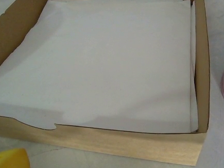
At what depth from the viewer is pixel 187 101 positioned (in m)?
0.147

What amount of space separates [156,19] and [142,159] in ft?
0.496

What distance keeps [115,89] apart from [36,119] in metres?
0.070

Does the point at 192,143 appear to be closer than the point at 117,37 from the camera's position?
Yes

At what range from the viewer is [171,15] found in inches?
8.94

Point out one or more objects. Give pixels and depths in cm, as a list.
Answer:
- shallow cardboard box (118, 138): 12.7 cm

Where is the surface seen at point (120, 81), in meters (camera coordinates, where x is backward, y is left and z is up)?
(-0.175, -0.008, 0.003)

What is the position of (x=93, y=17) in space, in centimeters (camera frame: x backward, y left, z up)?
(-24.9, 2.2, 8.1)

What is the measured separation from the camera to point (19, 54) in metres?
0.241

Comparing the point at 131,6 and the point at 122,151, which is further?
the point at 131,6

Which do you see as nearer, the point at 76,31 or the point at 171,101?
the point at 171,101

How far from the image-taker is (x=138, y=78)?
6.79 inches

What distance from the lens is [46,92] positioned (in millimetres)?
192

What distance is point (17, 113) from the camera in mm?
179

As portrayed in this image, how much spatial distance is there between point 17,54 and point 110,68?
4.80 inches

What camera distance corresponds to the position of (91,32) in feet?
0.757

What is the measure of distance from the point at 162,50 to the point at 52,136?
4.75 inches

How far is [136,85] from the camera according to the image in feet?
0.548
